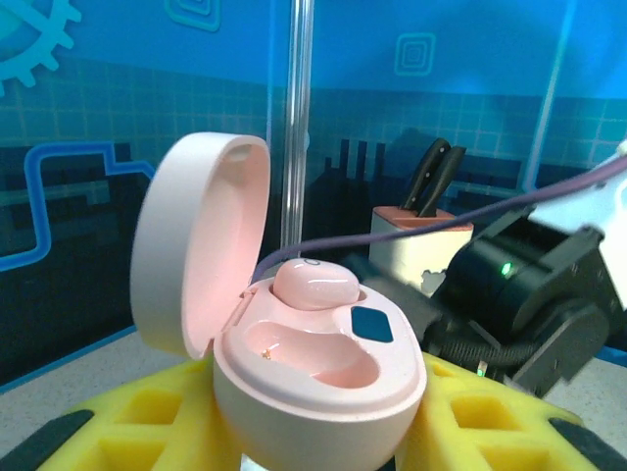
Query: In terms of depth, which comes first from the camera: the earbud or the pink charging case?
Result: pink charging case
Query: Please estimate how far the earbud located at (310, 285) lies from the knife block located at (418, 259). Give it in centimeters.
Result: 50.6
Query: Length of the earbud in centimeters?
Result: 1.9
